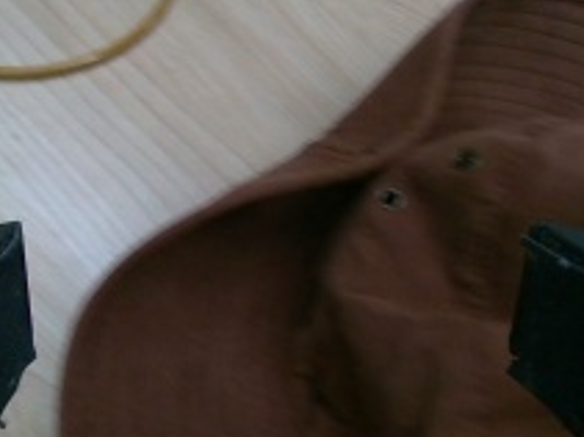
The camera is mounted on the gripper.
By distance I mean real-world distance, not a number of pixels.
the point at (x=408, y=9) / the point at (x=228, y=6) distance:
101 millimeters
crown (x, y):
(x=463, y=242)
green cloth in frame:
no
